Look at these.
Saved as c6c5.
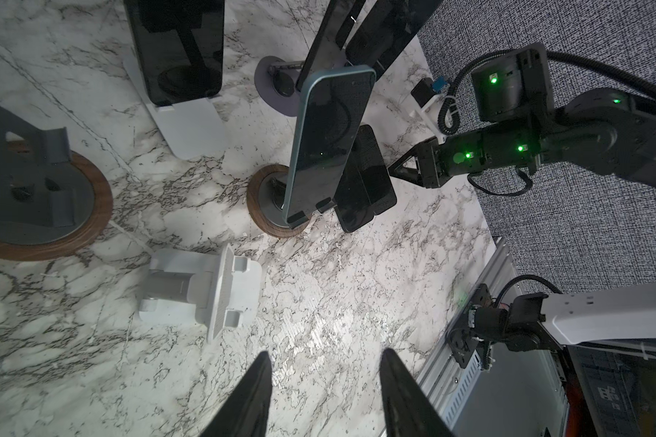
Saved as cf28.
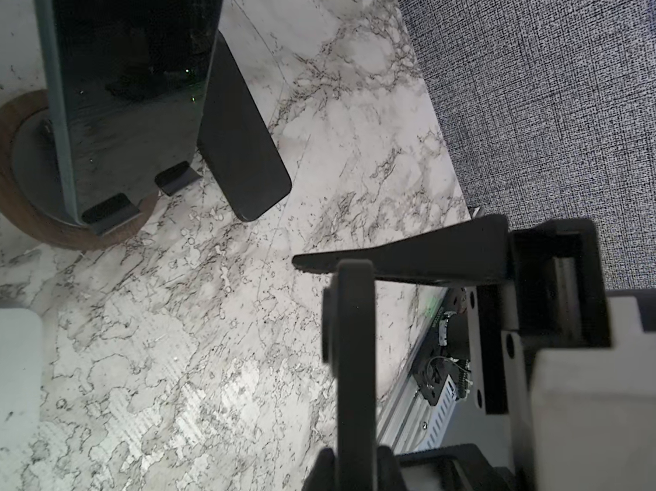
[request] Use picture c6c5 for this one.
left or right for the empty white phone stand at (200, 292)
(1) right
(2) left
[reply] (2)
